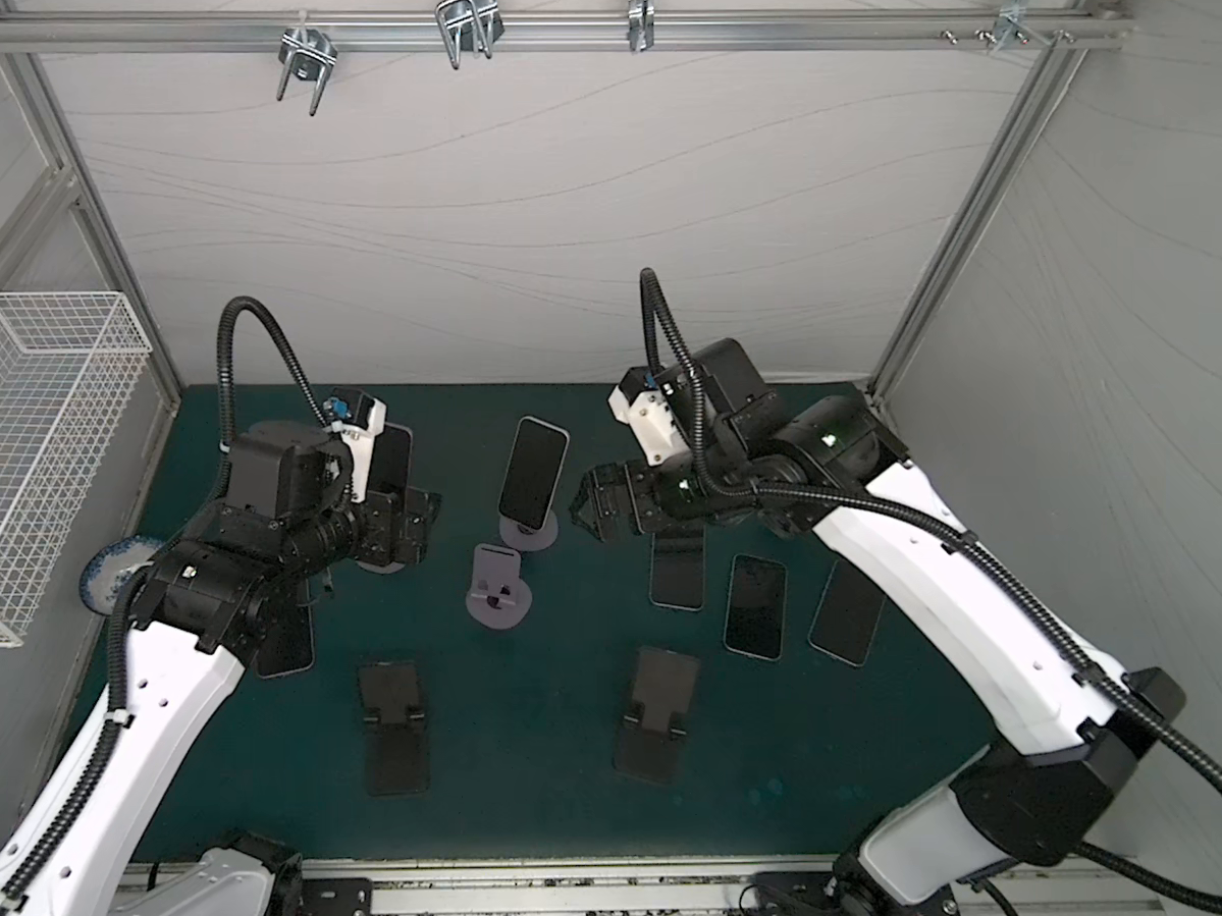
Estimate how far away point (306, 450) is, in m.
0.527
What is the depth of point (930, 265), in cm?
110.1
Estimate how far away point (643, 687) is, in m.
0.816
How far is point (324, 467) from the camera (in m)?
0.550
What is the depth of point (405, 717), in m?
0.841
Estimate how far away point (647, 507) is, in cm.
63.2
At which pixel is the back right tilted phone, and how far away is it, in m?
(753, 623), 0.956 m
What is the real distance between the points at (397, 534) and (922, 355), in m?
0.972
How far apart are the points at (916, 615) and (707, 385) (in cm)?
19.9
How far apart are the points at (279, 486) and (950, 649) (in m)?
0.445
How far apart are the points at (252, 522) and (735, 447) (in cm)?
34.5
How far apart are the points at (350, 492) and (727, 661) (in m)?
0.589
